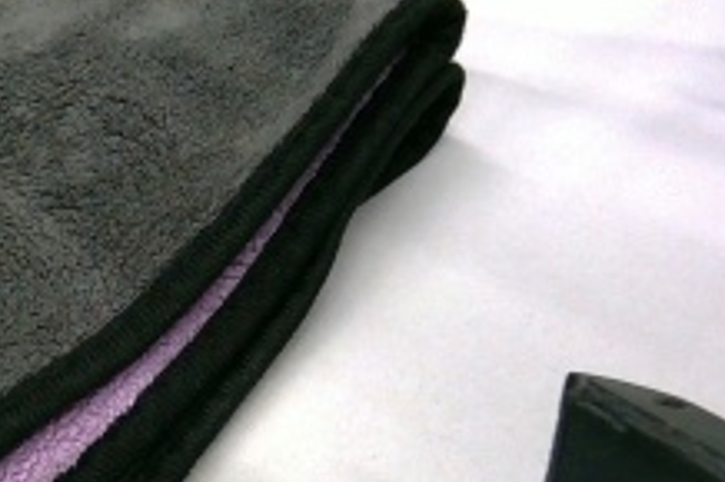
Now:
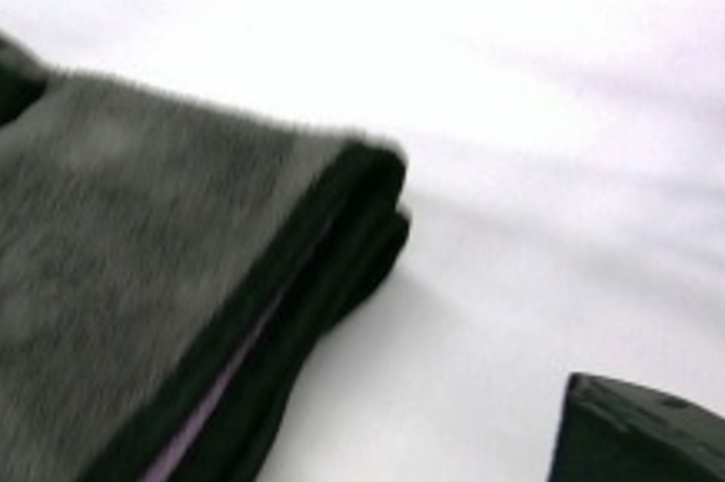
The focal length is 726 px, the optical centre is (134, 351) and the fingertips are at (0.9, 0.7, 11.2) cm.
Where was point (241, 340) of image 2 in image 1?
[298, 175]
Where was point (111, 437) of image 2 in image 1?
[172, 261]
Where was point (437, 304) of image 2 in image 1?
[489, 160]
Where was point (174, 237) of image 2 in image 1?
[234, 92]
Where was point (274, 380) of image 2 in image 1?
[331, 214]
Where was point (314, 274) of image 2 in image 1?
[370, 116]
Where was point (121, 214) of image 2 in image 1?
[181, 76]
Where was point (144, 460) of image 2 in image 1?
[205, 281]
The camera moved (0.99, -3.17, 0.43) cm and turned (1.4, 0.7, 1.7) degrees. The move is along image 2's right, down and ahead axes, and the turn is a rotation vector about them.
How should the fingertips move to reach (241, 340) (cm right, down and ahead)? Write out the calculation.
Same point in image 1: (298, 175)
Lens distortion: small
Without the rotation = (298, 175) rotated by (-1.4, -0.7, -1.7) degrees = (283, 190)
Parallax in y = 190 - 340 = -150 px
Pixels from centre = 190 - 351 = -161 px
Depth = (focal length * move down - pixels from centre * move ahead) / parallax = (726 * (-3.17) - (-161) * 0.43) / (-150) = (-2301.42 - (-69.23)) / (-150) = -2232.19 / (-150) = 14.9 cm
Right of the camera = (x - centre x) * depth / focal length = (241 - 134) * 14.9 / 726 = 2.2 cm
Down from the camera = (y - centre y) * depth / focal length = (340 - 351) * 14.9 / 726 = -0.2 cm
From the fingertips = (right, down, depth) - fingertips = (2.2, -0.2, 14.9) - (0.9, 0.7, 11.2) = (1.3, -0.9, 3.7) cm
Would the fingertips close on that exact spot? no
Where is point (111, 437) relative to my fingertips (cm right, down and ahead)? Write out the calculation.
Same point in image 1: (172, 261)
Lens distortion: small
Without the rotation = (172, 261) rotated by (-1.4, -0.7, -1.7) degrees = (161, 278)
Parallax in y = 278 - 437 = -159 px
Pixels from centre = 278 - 351 = -73 px
Depth = (focal length * move down - pixels from centre * move ahead) / parallax = (726 * (-3.17) - (-73) * 0.43) / (-159) = (-2301.42 - (-31.39)) / (-159) = -2270.03 / (-159) = 14.3 cm
Right of the camera = (x - centre x) * depth / focal length = (111 - 134) * 14.3 / 726 = -0.5 cm
Down from the camera = (y - centre y) * depth / focal length = (437 - 351) * 14.3 / 726 = 1.7 cm
From the fingertips = (right, down, depth) - fingertips = (-0.5, 1.7, 14.3) - (0.9, 0.7, 11.2) = (-1.4, 1.0, 3.1) cm
Would the fingertips close on that exact spot? no
